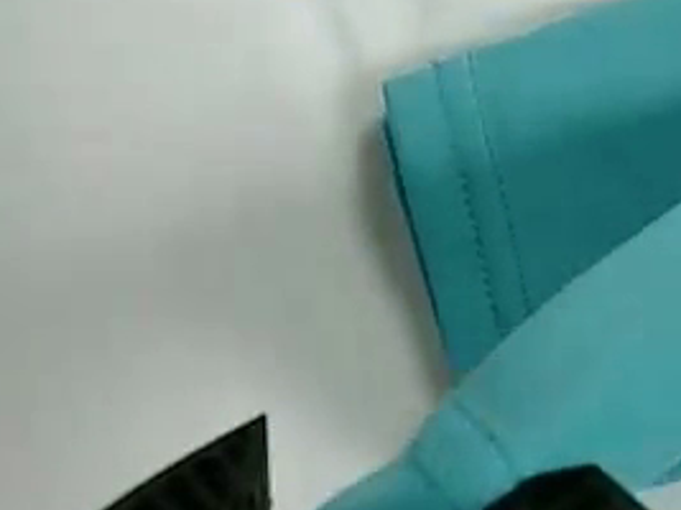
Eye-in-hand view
What's the distance between the surface at (174, 72) and the surface at (95, 131)? Answer in cm. Reply in plain English.
They're about 2.4 cm apart.
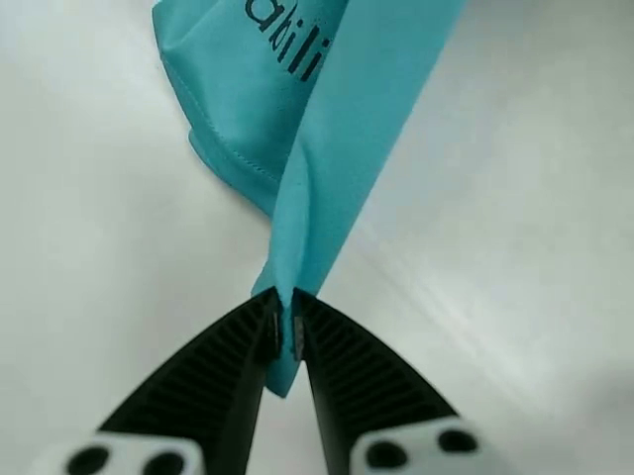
What's the distance between the surface at (576, 427) and the surface at (586, 43)? Answer in cm. Reply in plain English.
They're about 17.3 cm apart.
